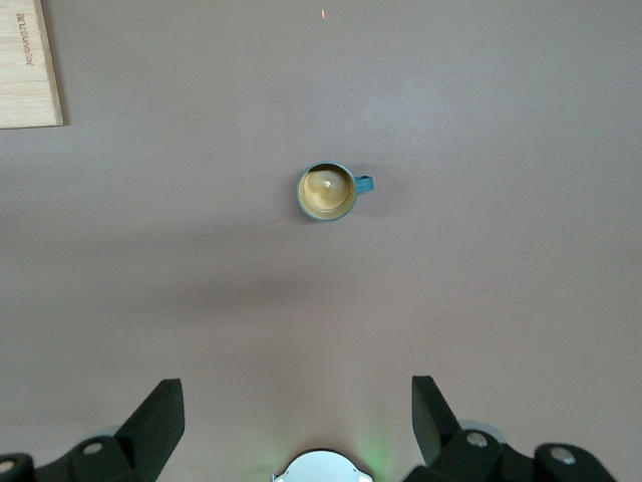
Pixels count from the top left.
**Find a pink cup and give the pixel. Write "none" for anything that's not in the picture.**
none

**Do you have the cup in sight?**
Yes.

